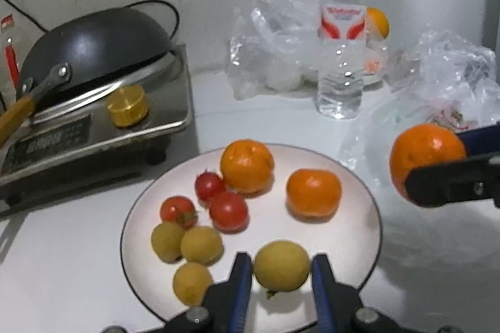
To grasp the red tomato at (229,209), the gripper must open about 0.028 meters.
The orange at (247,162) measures 0.042 meters across.
